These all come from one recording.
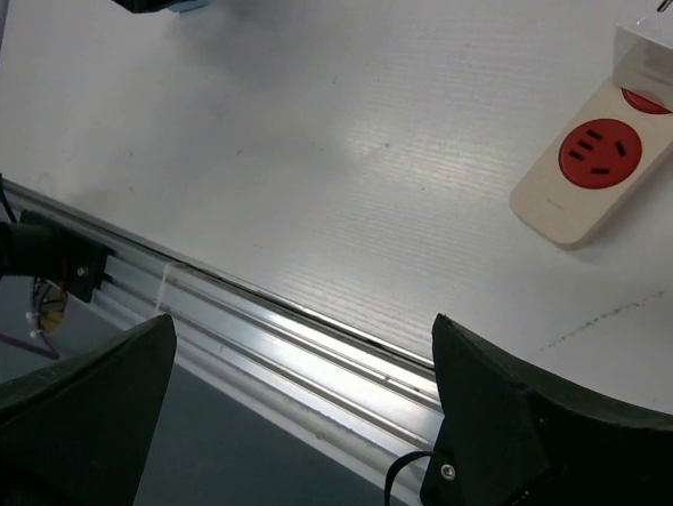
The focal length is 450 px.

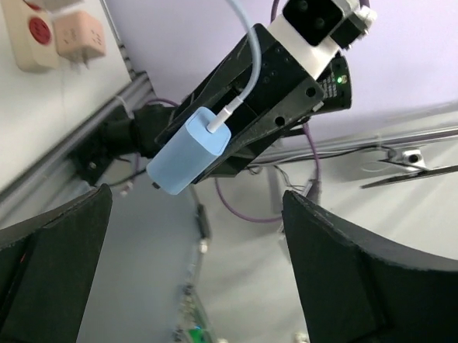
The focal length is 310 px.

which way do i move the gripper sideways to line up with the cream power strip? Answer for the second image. left
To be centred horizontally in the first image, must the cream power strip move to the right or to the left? left
